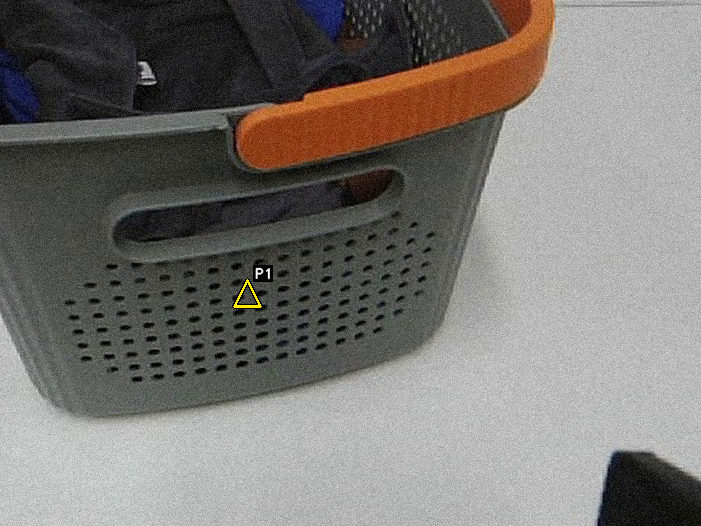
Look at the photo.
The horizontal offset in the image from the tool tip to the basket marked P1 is 0.9 cm to the left.
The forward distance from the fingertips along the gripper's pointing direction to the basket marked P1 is 23.6 cm.
